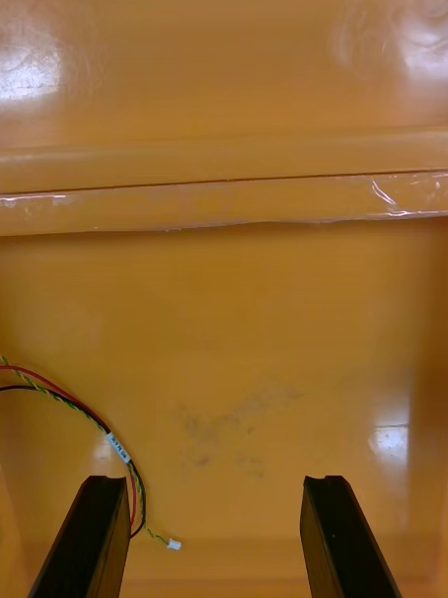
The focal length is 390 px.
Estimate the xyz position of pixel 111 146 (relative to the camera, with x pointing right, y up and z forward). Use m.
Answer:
(-0.041, 0.055, 0.140)

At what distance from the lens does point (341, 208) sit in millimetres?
143

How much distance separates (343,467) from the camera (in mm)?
256

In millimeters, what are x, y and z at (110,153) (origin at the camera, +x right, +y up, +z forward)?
(-41, 52, 139)

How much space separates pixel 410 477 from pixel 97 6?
1.066 ft

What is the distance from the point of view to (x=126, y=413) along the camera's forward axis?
24.3 cm

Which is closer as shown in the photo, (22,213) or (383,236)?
(22,213)

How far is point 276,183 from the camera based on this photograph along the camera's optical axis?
0.141 meters

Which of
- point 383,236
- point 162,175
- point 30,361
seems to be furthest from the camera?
point 30,361

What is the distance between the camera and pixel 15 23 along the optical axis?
180 millimetres

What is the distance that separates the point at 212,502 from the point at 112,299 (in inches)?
6.13

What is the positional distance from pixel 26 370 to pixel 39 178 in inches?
5.40

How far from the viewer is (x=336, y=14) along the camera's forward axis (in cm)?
18.0

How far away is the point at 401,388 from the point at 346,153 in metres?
0.161

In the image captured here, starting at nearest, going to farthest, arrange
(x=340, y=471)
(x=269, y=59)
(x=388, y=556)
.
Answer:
(x=269, y=59)
(x=340, y=471)
(x=388, y=556)

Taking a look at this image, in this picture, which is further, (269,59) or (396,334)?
(396,334)

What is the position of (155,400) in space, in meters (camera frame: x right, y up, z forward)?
(-0.043, -0.063, 0.240)

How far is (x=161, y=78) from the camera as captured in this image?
7.41 inches

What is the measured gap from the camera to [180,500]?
26.4cm

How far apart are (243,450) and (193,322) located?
0.307 ft

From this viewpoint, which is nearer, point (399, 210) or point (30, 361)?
point (399, 210)

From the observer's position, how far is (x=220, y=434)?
0.248 m

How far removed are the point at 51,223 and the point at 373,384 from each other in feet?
0.653
